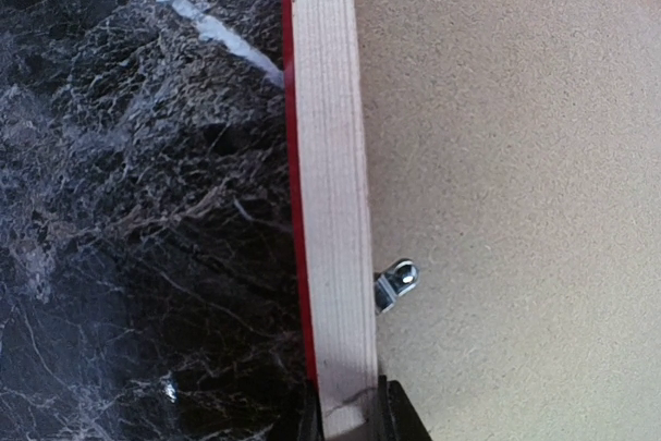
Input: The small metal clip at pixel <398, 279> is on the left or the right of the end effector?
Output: right
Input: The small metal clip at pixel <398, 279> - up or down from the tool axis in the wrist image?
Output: up
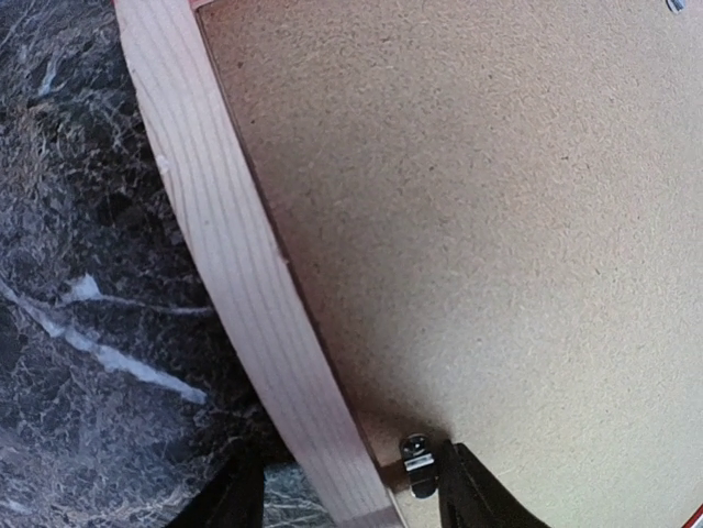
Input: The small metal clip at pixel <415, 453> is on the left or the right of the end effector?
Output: right
